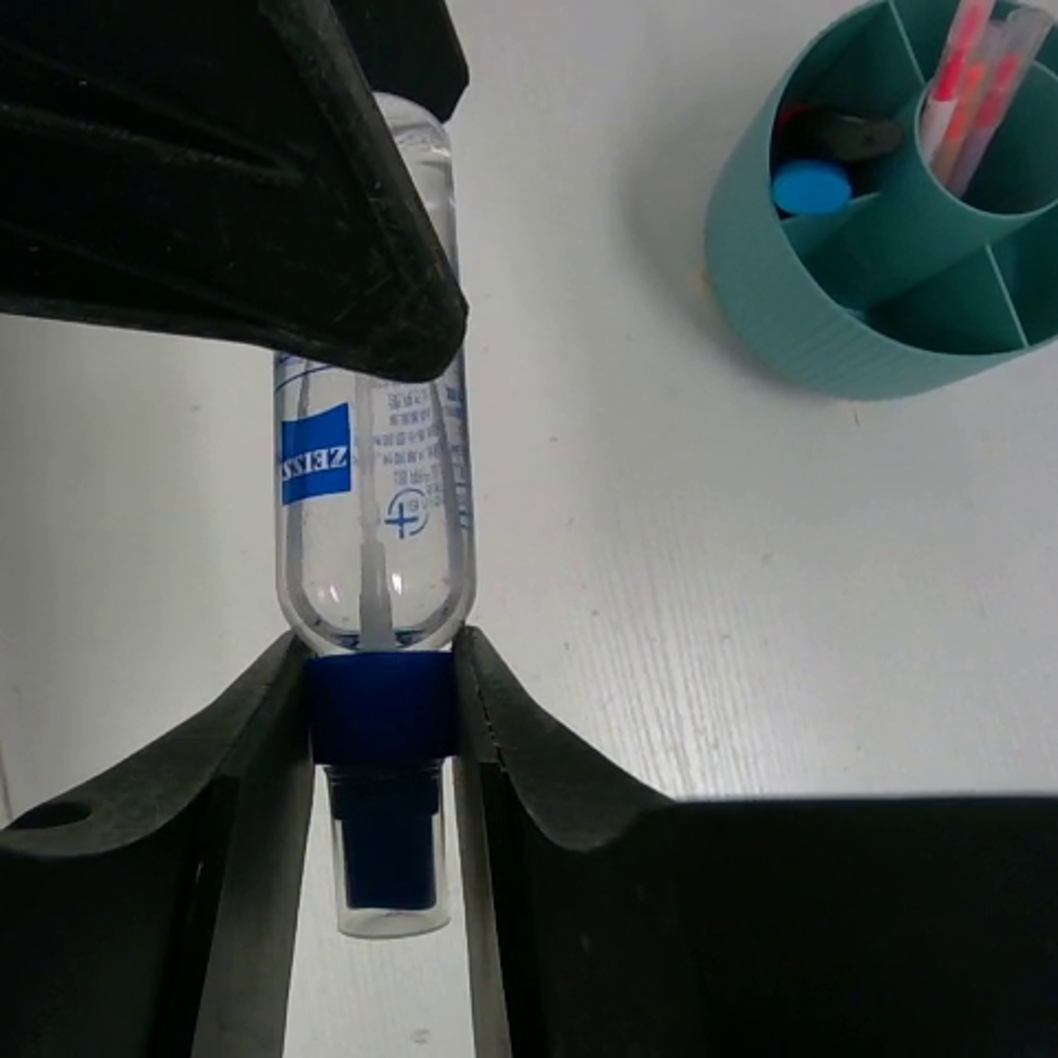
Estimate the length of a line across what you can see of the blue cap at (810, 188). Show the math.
Physical size ≈ 2.5 cm
Endpoints: (774, 188), (851, 188)
Apparent size = 851 - 774 = 77 px
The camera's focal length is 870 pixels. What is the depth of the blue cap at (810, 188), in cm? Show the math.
Depth = focal length · physical size / apparent size = 870 · 2.5 / 77 = 28.2 cm
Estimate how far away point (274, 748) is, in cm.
9.9
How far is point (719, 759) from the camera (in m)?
0.397
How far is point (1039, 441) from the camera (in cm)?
41.4
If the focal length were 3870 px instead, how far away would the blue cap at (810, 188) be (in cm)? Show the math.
Depth = focal length · physical size / apparent size = 3870 · 2.5 / 77 = 125.6 cm
